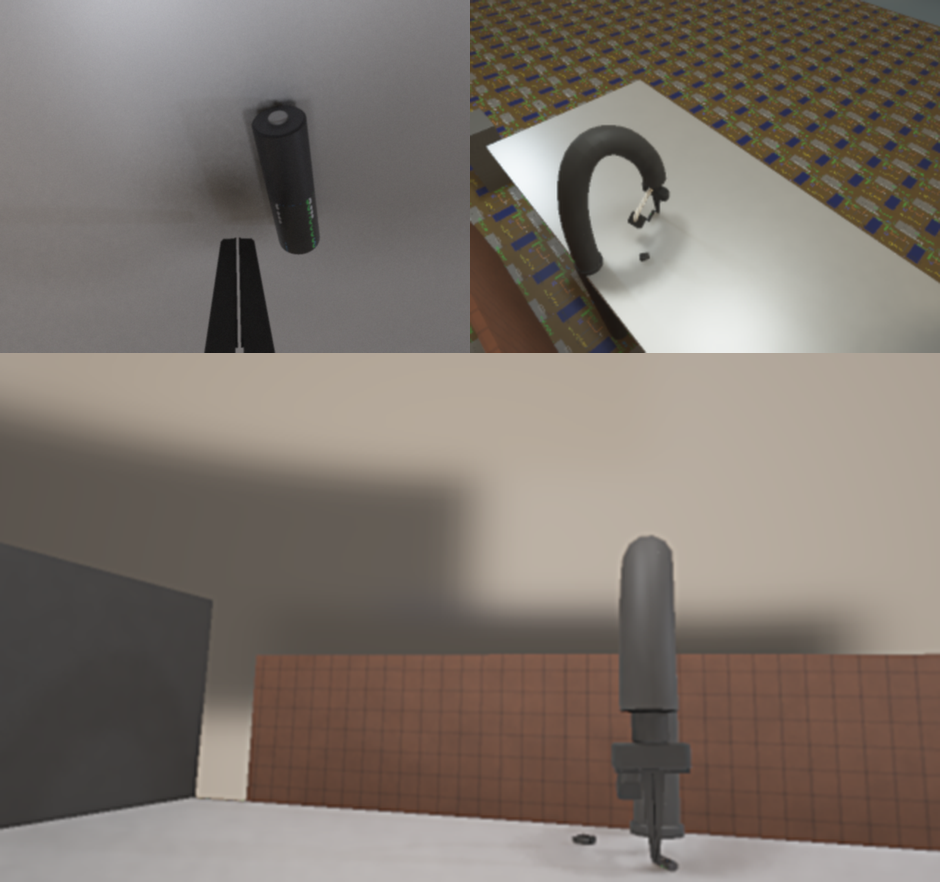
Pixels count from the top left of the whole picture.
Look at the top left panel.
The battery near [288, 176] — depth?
0.097 metres
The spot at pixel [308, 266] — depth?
0.151 metres
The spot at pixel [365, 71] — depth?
0.093 metres
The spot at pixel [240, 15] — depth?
0.083 metres
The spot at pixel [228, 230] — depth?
0.133 metres
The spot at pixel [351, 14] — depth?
0.083 metres
